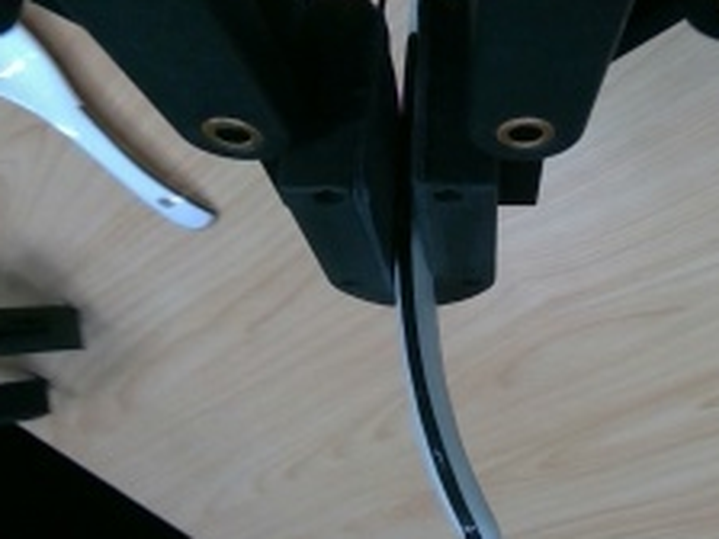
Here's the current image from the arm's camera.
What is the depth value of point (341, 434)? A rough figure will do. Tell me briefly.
Point (341, 434) lies at roughly 401 mm from the camera.
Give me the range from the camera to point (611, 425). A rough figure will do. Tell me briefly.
The scene depth at point (611, 425) is 327 mm.
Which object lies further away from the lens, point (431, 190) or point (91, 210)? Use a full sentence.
Seen from the camera, of point (431, 190) and point (91, 210) the further one is point (91, 210).
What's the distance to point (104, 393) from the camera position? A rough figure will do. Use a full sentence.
Seen from the camera, point (104, 393) lies at a depth of 448 mm.
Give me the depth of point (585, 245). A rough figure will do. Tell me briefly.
In camera coordinates, point (585, 245) has a depth of 268 mm.
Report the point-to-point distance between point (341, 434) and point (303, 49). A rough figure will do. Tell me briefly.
The distance separating point (341, 434) and point (303, 49) is roughly 340 mm.
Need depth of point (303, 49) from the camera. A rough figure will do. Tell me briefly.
The distance from the camera to point (303, 49) is 82 mm.
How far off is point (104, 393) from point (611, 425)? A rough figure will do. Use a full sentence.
The vector from point (611, 425) to point (104, 393) has a length of 298 mm.
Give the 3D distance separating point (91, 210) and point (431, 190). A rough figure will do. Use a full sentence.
Point (431, 190) lies at a distance from point (91, 210) of about 300 mm.
